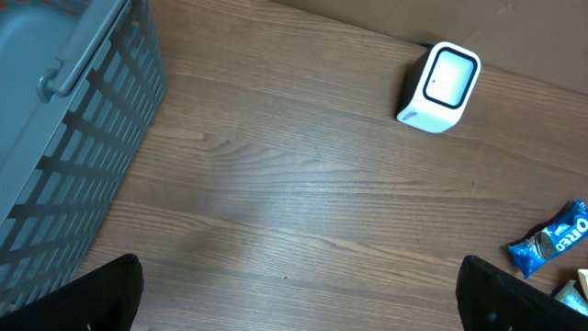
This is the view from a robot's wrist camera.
- Looking at the image, is the grey plastic basket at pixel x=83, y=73 situated on the gripper's left or right?
= left
- how far is the grey plastic basket in front of gripper along the direction its pointing
Measure in inches. Round it. Leave out the unit.
= 5
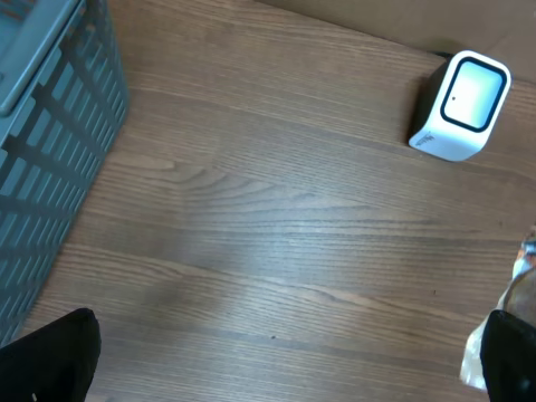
- Looking at the image, is the grey plastic basket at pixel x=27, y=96 situated on the gripper's left or right?
= left
- how far is the grey plastic basket in front of gripper along the direction its pointing
Measure in inches. Round it. Leave out the unit.
= 5
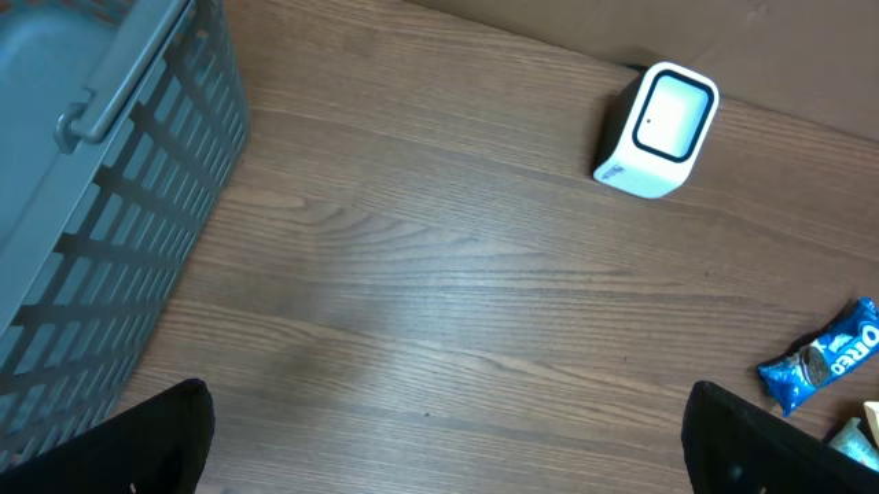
- Looking at the image, is the grey plastic basket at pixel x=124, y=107 situated on the gripper's left or right?
= left
- how far is the grey plastic basket in front of gripper along the direction its pointing
Measure in inches. Round it. Leave out the unit.
= 5
